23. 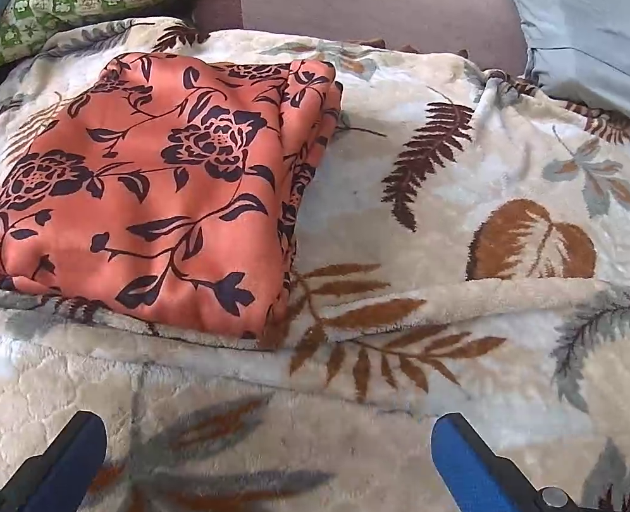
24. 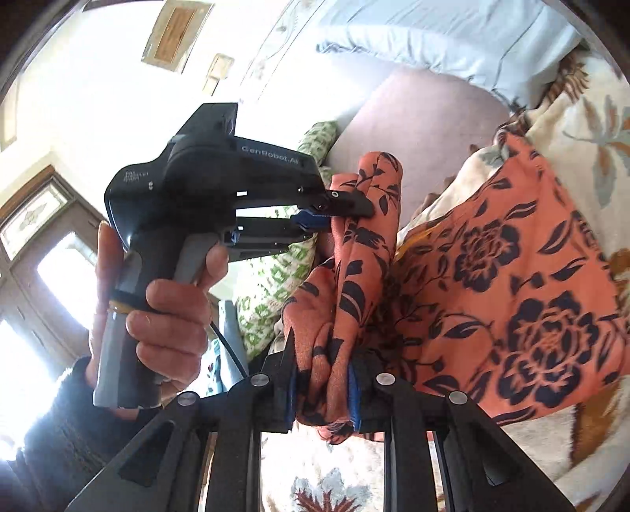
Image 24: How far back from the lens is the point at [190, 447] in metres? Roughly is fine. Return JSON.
{"result_m": 0.05}

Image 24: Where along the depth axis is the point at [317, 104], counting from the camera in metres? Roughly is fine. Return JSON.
{"result_m": 0.64}

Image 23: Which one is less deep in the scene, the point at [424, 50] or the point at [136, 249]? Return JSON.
{"result": "point at [136, 249]"}

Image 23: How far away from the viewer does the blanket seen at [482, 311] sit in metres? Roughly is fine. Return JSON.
{"result_m": 0.24}

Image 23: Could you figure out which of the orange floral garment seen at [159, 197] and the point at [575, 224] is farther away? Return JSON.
{"result": "point at [575, 224]"}

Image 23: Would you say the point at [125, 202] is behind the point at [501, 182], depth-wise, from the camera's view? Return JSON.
{"result": false}

